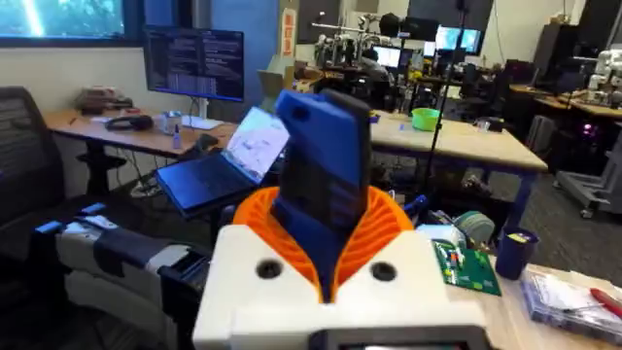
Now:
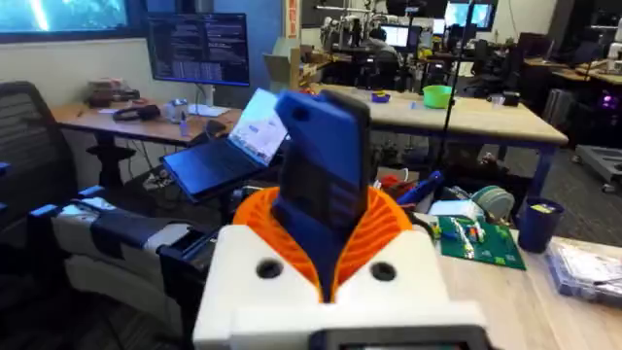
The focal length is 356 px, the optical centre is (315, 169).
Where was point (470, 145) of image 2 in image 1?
[456, 168]
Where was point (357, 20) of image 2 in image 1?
[350, 41]
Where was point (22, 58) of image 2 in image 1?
[17, 63]
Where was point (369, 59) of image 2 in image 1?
[361, 80]
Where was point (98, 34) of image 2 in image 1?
[94, 42]
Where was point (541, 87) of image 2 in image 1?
[525, 113]
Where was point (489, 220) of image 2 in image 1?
[469, 245]
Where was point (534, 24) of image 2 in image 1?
[519, 52]
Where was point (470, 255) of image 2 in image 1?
[450, 279]
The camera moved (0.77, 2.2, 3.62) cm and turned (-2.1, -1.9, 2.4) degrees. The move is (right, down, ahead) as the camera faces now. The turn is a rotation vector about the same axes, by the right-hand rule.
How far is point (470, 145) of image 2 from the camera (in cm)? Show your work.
Same point in image 1: (456, 168)
Lens distortion: small
Without the rotation = (456, 168) rotated by (2.1, 1.9, -2.4) degrees = (470, 149)
Disparity in y = 149 − 145 = 4 px, too small to triangulate
Estimated depth ≈ 256.5 cm
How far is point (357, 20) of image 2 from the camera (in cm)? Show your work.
Same point in image 1: (350, 41)
Lens distortion: small
Without the rotation = (350, 41) rotated by (2.1, 1.9, -2.4) degrees = (357, 24)
Disparity in y = 24 − 20 = 4 px, too small to triangulate
Estimated depth ≈ 500.8 cm
